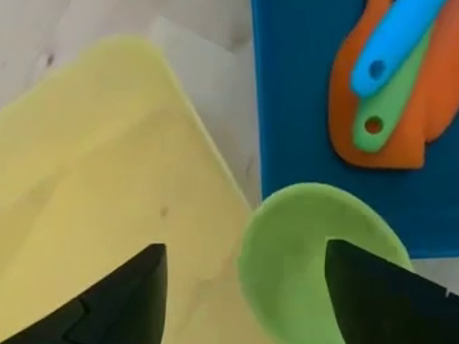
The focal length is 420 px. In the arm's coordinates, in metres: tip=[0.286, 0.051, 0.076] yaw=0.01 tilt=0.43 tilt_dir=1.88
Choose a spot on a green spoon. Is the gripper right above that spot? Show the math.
Green spoon: pixel (317, 271)
Going straight down, the gripper lands at: (243, 255)
Error right in the image ≈ 0.021 m
Error up in the image ≈ -0.006 m
Image right, in the arm's axes = (cos(yaw), sin(yaw)) = (cos(0.01), sin(0.01)) = (1.000, 0.010)
Image up, in the arm's axes = (-sin(yaw), cos(yaw)) = (-0.010, 1.000)
Move = error right × image right + error up × image up = 0.021 × (1.000, 0.010) + (-0.006) × (-0.010, 1.000) = (0.021, -0.006) m
New position = tip + move = (0.286, 0.051) + (0.021, -0.006) = (0.307, 0.045) m
Distance to move = √(0.021² + (-0.006)²) = 0.022 m
Lined up (within 0.02 m)? 0.022 ≥ 0.02, so no
